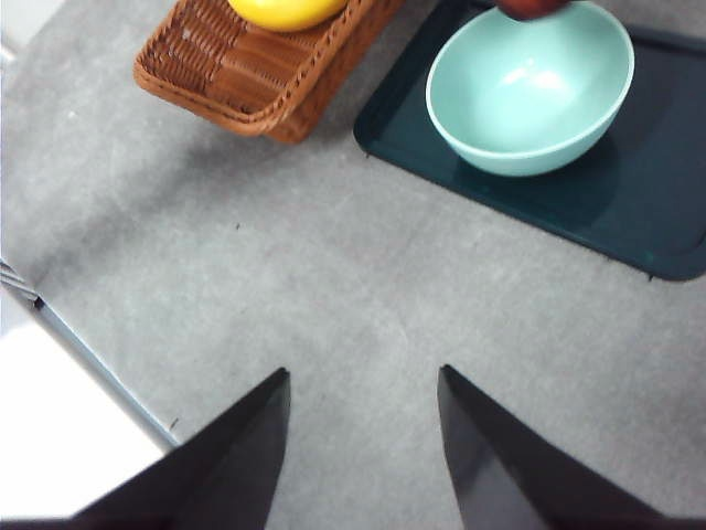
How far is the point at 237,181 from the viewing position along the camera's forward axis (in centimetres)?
43.5

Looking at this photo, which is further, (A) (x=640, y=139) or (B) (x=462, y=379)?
(A) (x=640, y=139)

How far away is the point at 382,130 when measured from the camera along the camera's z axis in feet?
1.308

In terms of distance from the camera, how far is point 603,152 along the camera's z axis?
0.327 meters

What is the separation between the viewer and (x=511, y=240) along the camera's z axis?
1.079 ft

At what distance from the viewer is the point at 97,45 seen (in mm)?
602

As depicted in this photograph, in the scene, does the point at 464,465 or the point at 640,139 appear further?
the point at 640,139

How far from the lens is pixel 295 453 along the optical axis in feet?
1.055

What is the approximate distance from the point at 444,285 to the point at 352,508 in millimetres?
148

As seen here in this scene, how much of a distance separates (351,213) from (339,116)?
0.320ft

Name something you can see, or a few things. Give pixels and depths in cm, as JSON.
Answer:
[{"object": "basket", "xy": [255, 77], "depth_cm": 46.5}, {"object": "bowl", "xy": [528, 89], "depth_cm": 35.7}]

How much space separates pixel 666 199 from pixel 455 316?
0.144m

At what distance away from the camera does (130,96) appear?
1.765 feet

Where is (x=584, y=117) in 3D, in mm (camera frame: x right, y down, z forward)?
(147, -96, 330)

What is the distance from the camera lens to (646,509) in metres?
0.067

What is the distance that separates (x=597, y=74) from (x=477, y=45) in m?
0.081

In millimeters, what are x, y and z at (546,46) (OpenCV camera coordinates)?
(126, -148, 342)

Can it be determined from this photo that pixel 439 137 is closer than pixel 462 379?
No
